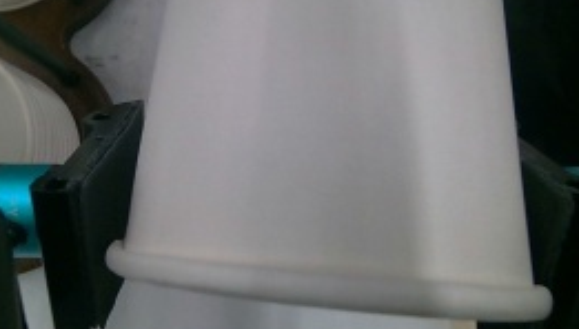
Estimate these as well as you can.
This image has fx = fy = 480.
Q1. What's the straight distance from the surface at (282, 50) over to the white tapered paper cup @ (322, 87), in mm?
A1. 8 mm

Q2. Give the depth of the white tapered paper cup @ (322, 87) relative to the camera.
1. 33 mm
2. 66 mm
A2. 2.

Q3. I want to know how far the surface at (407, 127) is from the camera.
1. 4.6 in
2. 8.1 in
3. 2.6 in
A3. 3.

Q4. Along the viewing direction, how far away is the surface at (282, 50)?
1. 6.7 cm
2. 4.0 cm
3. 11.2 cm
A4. 1.

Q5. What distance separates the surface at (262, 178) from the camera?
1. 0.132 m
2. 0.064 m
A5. 2.

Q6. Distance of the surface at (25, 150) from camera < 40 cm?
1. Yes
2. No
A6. 1.

